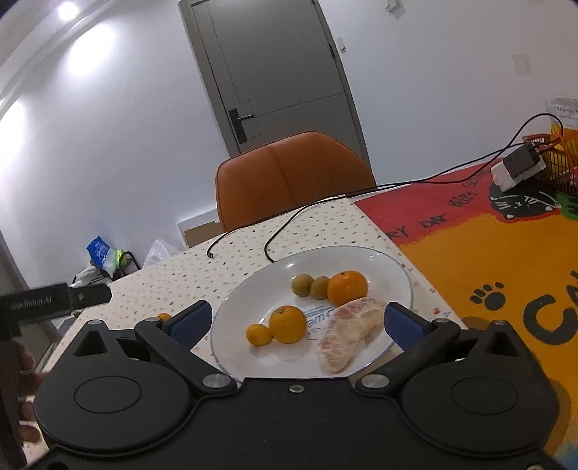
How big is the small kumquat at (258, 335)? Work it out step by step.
Real size ≈ 2.5 cm
Opposite edges: (254, 323), (262, 346)
Size in the image = √((262 - 254)² + (346 - 323)²) = 24 px
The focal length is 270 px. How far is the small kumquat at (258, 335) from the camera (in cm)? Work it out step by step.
Distance from the camera = focal length · real size / size in the image = 270 · 2.5 / 24 = 28.1 cm
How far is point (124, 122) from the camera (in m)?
1.46
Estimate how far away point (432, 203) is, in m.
0.46
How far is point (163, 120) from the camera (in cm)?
151.0
